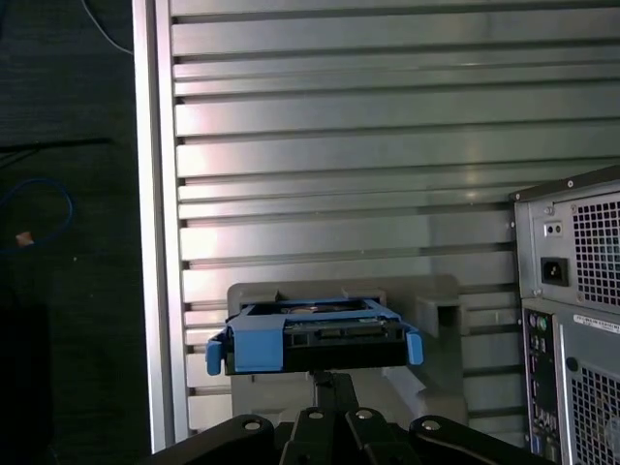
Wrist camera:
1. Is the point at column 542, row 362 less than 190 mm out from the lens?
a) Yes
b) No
b) No
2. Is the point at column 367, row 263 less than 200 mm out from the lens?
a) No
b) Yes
a) No
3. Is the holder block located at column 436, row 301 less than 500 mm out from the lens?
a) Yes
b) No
a) Yes
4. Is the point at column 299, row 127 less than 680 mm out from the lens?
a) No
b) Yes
b) Yes
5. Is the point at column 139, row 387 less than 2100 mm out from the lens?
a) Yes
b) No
a) Yes
